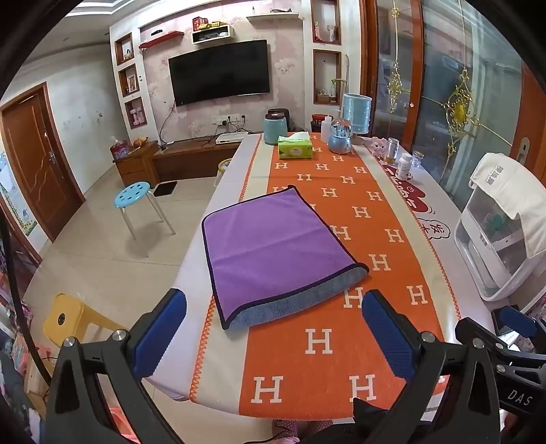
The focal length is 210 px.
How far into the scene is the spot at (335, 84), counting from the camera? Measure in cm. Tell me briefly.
The camera sees the spot at (335, 84) at a depth of 175.1cm.
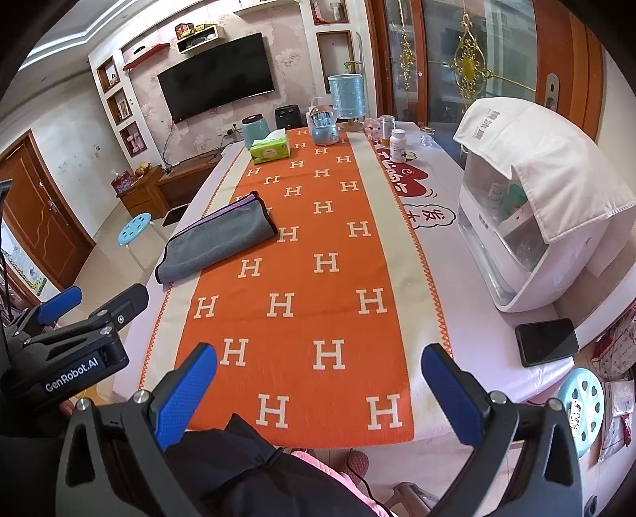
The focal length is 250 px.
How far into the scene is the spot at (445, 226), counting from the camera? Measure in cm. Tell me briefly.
The camera sees the spot at (445, 226) at a depth of 46.9cm.
